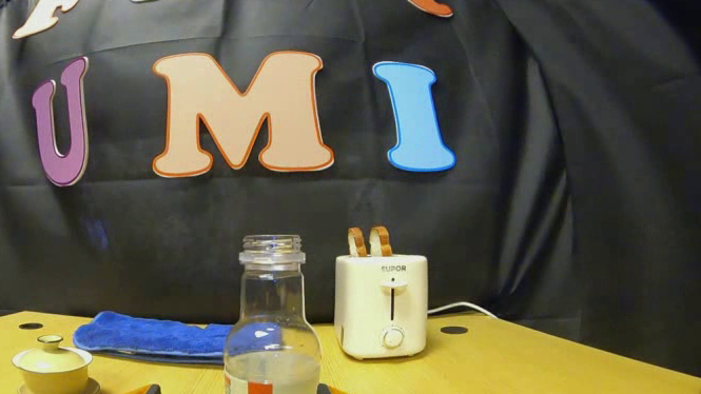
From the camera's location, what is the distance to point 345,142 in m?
0.705

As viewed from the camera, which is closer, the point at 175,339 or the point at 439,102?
the point at 175,339

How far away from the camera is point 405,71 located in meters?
0.768

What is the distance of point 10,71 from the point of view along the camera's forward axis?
21.27 inches

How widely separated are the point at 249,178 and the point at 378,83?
38.7 cm

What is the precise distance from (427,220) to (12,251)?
3.275 ft

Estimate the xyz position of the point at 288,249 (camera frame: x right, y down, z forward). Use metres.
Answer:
(-0.036, 0.035, 0.195)

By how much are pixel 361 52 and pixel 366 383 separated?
0.759m

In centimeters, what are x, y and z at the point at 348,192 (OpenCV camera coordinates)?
(-0.4, -1.1, 69.5)

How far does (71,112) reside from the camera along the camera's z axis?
493 millimetres

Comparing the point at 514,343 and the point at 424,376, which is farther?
the point at 514,343

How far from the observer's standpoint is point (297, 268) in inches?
7.72

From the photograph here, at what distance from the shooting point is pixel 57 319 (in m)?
0.487

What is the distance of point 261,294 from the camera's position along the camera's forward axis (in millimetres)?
182

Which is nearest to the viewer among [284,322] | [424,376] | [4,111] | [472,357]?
[284,322]

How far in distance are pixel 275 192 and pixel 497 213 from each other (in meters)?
0.509

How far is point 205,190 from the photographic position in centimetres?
62.7
